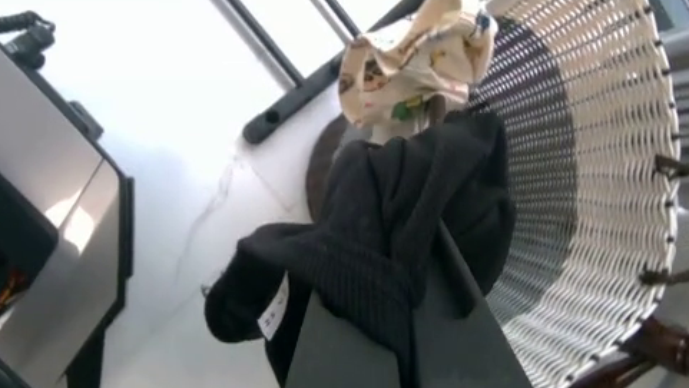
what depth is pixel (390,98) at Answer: approximately 0.405 m
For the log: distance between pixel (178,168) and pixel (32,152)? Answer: approximately 0.301 m
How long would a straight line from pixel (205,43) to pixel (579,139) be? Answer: approximately 0.614 m
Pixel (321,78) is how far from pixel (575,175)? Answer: approximately 0.443 m
